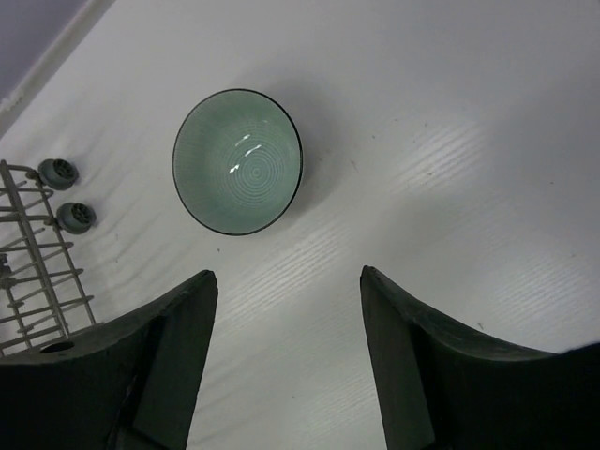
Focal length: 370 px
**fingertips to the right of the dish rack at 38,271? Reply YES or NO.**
YES

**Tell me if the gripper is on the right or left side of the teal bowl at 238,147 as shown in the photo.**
right

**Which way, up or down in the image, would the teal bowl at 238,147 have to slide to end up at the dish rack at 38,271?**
down

